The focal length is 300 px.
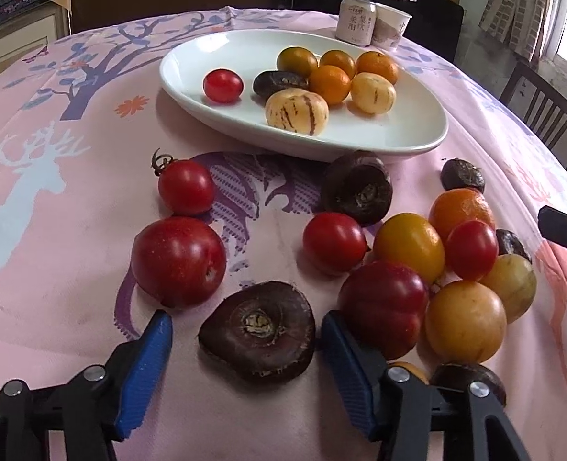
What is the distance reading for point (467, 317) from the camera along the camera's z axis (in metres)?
0.107

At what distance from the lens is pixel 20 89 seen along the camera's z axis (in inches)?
9.52

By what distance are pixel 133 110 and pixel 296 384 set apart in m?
0.237

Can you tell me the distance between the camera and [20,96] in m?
0.227

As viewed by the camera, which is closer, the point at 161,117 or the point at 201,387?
the point at 201,387

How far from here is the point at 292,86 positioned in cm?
21.3

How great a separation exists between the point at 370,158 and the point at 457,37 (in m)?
1.701

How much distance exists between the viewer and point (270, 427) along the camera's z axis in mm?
97

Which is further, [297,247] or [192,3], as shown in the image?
[192,3]

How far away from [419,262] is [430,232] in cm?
1.6

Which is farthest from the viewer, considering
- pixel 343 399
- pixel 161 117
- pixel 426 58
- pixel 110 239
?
pixel 426 58

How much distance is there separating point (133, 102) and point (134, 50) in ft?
0.584

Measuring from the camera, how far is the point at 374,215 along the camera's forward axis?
156 mm

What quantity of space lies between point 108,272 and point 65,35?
1.162 meters

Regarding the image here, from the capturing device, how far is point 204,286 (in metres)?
0.110

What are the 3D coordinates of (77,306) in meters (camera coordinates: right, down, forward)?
(-0.096, 0.035, 0.111)

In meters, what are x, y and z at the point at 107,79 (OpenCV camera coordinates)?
(-0.188, -0.172, 0.254)

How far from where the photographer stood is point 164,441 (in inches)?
3.35

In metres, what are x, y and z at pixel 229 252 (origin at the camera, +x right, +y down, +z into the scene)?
(-0.027, 0.011, 0.147)

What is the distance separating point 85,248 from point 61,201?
0.046 metres

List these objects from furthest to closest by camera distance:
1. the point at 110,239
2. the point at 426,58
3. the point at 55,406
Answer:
1. the point at 426,58
2. the point at 110,239
3. the point at 55,406

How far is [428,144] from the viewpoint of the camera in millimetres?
176

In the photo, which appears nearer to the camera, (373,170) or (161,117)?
(373,170)
